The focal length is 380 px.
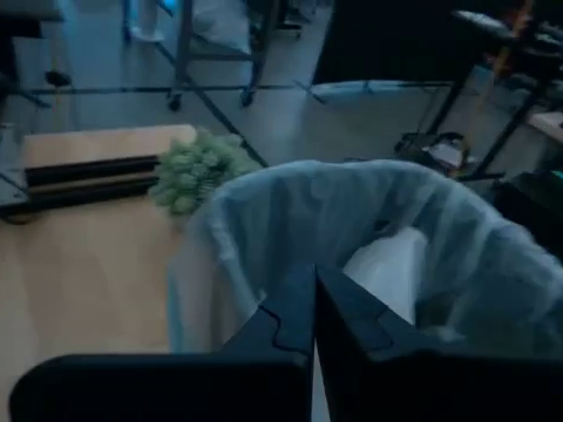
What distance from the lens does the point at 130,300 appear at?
444 mm

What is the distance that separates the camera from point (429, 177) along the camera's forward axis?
0.246m

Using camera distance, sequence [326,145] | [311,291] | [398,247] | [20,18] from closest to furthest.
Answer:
[311,291] → [398,247] → [20,18] → [326,145]

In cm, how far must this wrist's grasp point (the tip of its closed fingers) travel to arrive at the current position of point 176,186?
36.9

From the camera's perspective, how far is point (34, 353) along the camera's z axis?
0.371 meters

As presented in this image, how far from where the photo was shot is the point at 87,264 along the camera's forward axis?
46.2 centimetres

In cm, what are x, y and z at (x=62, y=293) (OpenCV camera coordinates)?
(-25.3, 9.6, 42.5)

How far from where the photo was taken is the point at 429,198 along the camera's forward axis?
9.70 inches

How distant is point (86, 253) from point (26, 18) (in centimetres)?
53.0

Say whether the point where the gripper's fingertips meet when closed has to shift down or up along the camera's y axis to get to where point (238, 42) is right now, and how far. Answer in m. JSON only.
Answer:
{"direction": "up", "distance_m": 1.009}

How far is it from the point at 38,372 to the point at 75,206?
56.5 cm

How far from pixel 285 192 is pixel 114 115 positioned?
2.056 meters

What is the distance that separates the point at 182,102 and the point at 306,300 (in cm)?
240.4

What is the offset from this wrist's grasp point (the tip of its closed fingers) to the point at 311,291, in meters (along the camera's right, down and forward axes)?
(-0.004, -0.001, -0.029)

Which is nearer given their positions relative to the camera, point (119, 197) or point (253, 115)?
point (119, 197)

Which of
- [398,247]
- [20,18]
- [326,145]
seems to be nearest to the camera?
[398,247]

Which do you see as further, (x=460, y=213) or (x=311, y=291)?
(x=460, y=213)

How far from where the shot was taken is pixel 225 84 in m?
2.576

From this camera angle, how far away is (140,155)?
2.017ft

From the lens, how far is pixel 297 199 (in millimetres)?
213

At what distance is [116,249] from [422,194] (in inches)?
15.91

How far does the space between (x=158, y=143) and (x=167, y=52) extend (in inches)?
93.76

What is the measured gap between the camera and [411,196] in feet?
0.811

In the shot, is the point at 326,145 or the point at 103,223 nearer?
the point at 103,223

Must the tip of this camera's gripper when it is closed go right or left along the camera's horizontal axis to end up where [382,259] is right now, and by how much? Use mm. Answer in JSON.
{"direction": "right", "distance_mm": 51}

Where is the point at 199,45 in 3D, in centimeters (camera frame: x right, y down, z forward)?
(-46.3, -94.5, 209.9)

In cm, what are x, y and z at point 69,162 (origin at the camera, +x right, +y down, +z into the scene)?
(-31.8, -7.3, 55.3)
